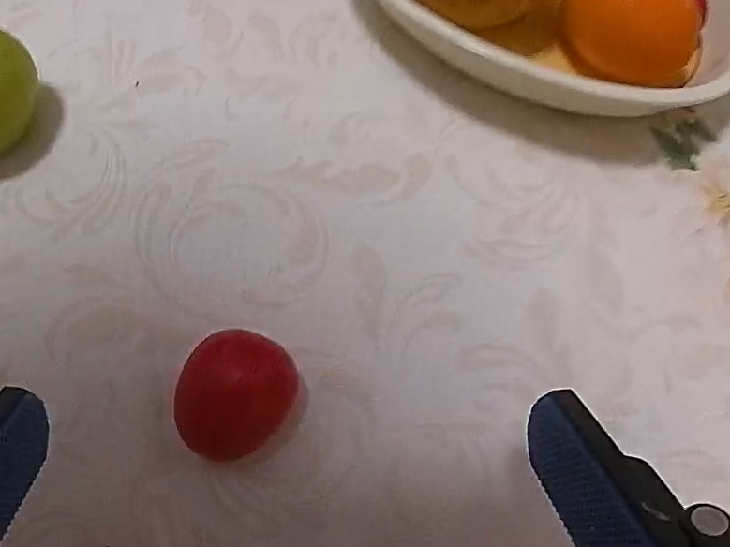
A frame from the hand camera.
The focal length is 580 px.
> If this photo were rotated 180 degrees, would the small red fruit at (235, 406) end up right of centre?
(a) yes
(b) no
a
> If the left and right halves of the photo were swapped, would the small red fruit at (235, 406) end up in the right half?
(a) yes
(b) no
a
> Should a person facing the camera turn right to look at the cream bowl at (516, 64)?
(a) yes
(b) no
b
